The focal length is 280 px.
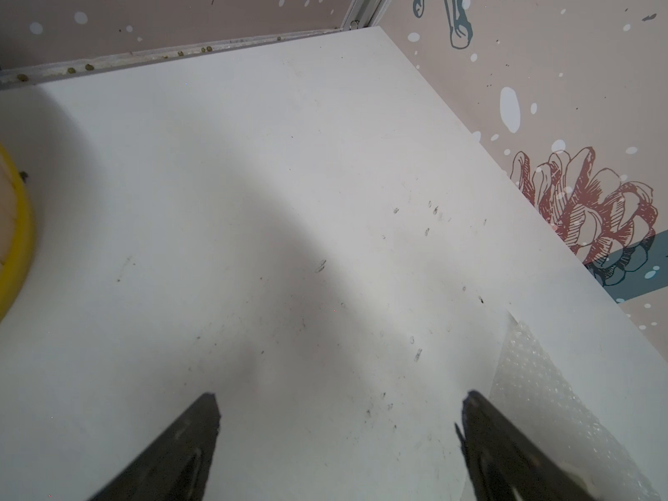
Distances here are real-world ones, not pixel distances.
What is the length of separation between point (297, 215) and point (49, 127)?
148mm

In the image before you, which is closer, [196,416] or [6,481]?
[196,416]

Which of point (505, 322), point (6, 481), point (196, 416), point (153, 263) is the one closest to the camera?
point (196, 416)

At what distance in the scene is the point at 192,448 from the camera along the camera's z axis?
8.1cm

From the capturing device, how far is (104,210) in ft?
0.503

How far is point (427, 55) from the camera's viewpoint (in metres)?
0.454

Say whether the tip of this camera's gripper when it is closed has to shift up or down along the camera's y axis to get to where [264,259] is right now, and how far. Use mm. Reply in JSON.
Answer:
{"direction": "up", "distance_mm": 43}

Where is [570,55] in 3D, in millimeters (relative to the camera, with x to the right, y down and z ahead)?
(320, -247, 369)

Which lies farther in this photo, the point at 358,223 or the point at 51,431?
the point at 358,223

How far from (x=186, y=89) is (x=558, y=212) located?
1.826 ft

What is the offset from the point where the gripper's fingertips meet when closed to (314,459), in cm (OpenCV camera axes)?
(-1.2, 5.7, 5.8)

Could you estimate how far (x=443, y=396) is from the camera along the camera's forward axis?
212mm

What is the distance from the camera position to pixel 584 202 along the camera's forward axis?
444 millimetres

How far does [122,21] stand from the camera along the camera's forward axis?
0.230 meters

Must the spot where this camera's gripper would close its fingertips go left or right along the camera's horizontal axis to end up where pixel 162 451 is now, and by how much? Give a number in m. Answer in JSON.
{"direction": "left", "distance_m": 0.044}

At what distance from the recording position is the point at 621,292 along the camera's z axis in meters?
0.478

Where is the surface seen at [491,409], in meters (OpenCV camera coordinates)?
(0.047, 0.044, 0.083)

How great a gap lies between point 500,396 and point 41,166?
1.142 feet

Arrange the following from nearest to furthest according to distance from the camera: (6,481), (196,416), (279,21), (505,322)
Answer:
(196,416)
(6,481)
(505,322)
(279,21)

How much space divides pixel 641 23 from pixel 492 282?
34.7 cm

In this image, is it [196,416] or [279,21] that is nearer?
[196,416]

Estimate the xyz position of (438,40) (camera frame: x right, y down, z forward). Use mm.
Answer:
(166, -312, 436)

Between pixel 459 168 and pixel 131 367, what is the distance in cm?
39.0

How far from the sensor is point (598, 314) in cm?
40.1

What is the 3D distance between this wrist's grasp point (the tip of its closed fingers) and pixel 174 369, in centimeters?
9.2

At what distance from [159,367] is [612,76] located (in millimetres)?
569

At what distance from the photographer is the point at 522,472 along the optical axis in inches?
2.58
